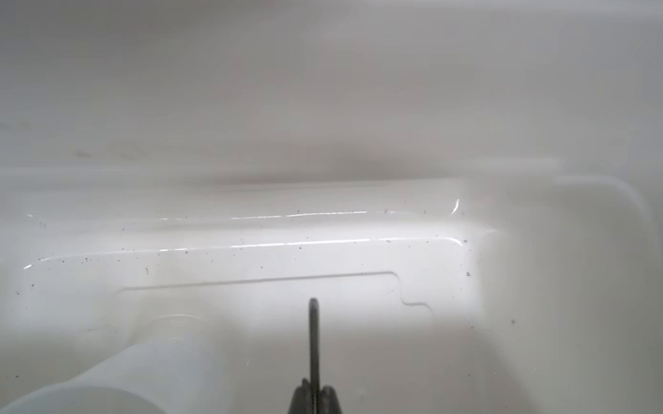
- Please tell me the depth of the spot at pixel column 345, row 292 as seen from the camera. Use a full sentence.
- Judging by eye, the spot at pixel column 345, row 292 is 19.9 centimeters from the camera.
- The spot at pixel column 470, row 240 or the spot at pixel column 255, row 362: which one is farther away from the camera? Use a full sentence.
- Of the spot at pixel column 470, row 240 and the spot at pixel column 255, row 362, the one with the larger depth is the spot at pixel column 470, row 240.
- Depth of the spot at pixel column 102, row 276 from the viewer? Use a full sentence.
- In this image, the depth of the spot at pixel column 102, row 276 is roughly 17.4 centimeters.
